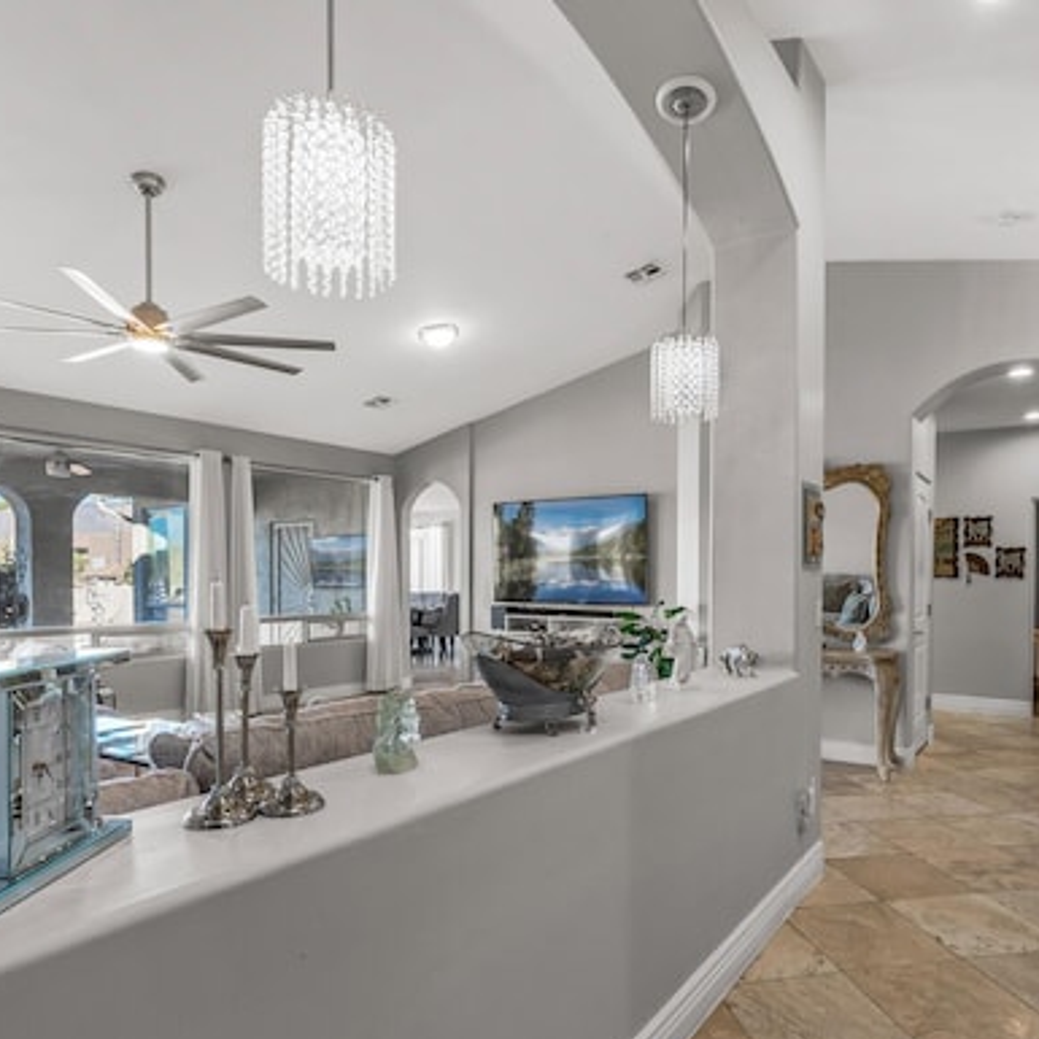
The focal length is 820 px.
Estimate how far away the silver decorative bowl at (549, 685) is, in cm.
189.3
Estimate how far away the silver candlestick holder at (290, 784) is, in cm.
129.0
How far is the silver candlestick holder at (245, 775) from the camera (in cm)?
125.5
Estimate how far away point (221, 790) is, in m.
1.218
